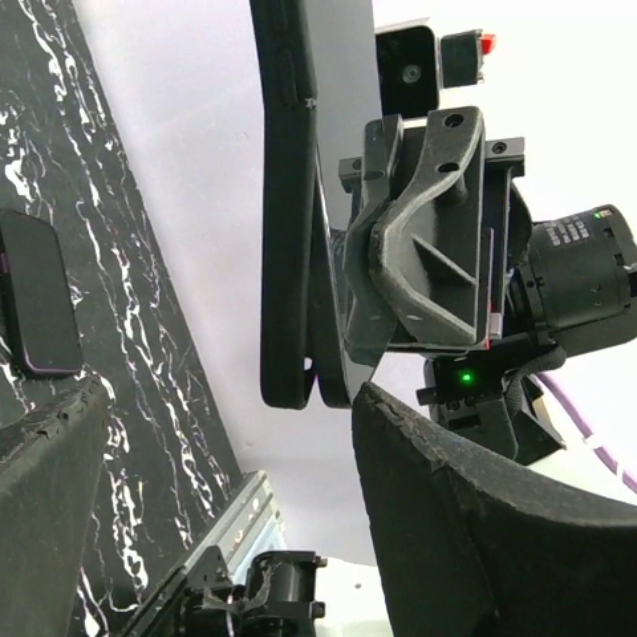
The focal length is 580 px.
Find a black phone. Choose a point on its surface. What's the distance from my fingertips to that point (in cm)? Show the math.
Where the fingertips would meet: pixel (227, 392), depth ≈ 14.9 cm
Black phone: pixel (33, 285), depth ≈ 50.3 cm
Forward = object depth − fingertip depth = 50.3 − 14.9 = 35.4 cm
Right of the fingertips ≈ -17.5 cm
Down from the fingertips ≈ -5.1 cm
Straight-line distance = √(forward² + right² + down²) = √(35.4² + (-17.5)² + (-5.1)²) = 39.8 cm
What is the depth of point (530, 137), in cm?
63.4
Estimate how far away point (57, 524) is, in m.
0.110
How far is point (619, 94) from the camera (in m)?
0.593
